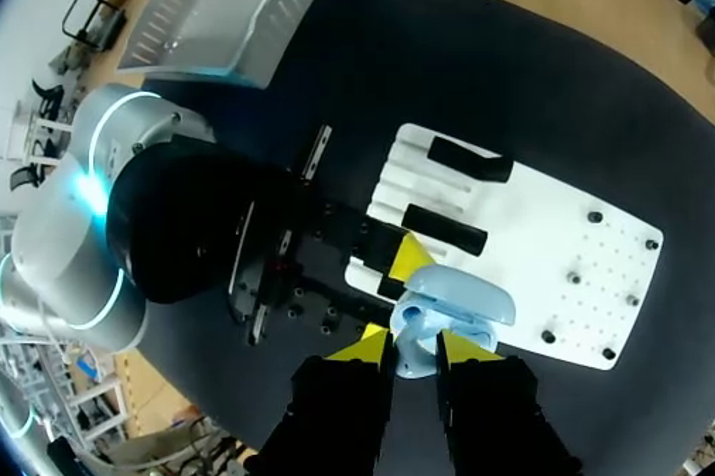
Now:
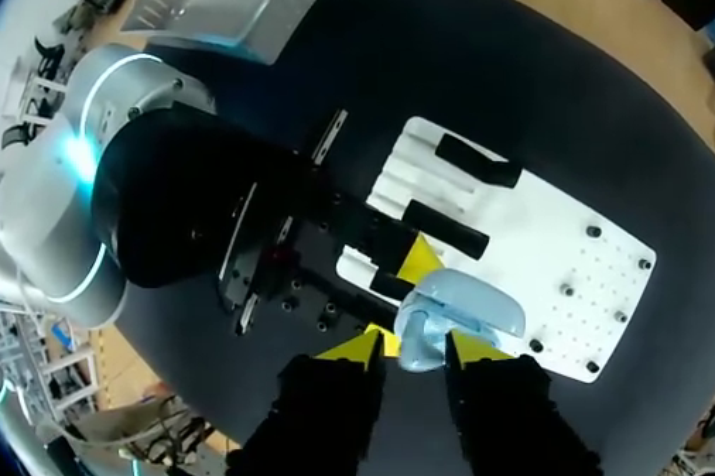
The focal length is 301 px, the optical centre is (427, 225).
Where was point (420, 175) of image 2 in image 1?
[416, 180]
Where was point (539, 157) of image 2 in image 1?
[530, 149]
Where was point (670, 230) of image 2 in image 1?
[675, 208]
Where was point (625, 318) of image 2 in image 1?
[637, 301]
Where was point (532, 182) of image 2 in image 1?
[525, 175]
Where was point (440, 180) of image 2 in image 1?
[435, 182]
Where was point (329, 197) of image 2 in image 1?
[321, 206]
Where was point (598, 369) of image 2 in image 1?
[615, 355]
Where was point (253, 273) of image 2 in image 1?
[259, 284]
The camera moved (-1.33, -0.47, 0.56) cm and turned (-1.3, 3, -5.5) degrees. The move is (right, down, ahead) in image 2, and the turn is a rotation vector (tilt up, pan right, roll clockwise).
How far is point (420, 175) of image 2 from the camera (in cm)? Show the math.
Same point in image 1: (416, 180)
Lens distortion: small
Corrected for the turn = (416, 180) rotated by (1.3, -3, 5.5) degrees = (405, 171)
Shift in x = 405 − 420 = -15 px
Pixels from centre = 405 − 427 = -22 px
Depth = (focal length × move right − pixels from centre × move ahead) ÷ shift = (301 × (-1.33) − (-22) × 0.56) ÷ (-15) = (-400.33 − (-12.32)) ÷ (-15) = -388.01 ÷ (-15) = 25.9 cm
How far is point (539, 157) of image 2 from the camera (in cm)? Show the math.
Same point in image 1: (530, 149)
Lens distortion: too large to triangulate
Estimated depth ≈ 26.1 cm
